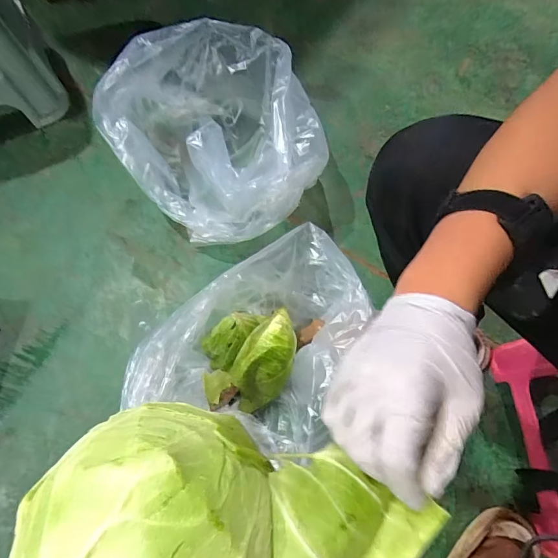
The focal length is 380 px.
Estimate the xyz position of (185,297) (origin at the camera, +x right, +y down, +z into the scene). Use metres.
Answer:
(-0.205, 0.040, 0.836)

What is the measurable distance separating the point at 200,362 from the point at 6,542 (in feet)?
1.43

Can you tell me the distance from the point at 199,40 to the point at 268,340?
28.88 inches

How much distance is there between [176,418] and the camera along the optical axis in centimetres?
24.3

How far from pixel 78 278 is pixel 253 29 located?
2.329 feet

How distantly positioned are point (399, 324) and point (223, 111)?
2.919 ft

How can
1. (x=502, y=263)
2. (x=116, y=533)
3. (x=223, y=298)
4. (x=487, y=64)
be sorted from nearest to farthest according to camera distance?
(x=116, y=533) → (x=502, y=263) → (x=223, y=298) → (x=487, y=64)

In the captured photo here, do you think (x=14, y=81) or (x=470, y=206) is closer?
(x=470, y=206)

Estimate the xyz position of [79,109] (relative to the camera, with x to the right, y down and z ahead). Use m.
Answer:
(-0.584, -0.497, 1.122)

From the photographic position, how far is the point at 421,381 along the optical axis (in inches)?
8.38

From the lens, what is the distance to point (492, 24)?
1.25m

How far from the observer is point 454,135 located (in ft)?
1.16

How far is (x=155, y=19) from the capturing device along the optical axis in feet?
4.47

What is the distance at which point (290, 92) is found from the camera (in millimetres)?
795

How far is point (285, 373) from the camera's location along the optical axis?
0.70m

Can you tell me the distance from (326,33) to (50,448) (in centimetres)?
140.8

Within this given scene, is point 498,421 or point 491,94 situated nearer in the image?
point 498,421

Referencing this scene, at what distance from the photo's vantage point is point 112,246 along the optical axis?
0.91 metres

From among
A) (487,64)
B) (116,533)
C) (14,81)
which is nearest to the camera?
(116,533)

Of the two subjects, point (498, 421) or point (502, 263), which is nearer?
point (502, 263)

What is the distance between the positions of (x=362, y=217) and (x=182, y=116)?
1.777 feet

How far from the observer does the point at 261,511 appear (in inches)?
8.91

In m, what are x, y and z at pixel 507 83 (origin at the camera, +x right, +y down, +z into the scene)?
(0.661, -0.564, 1.103)
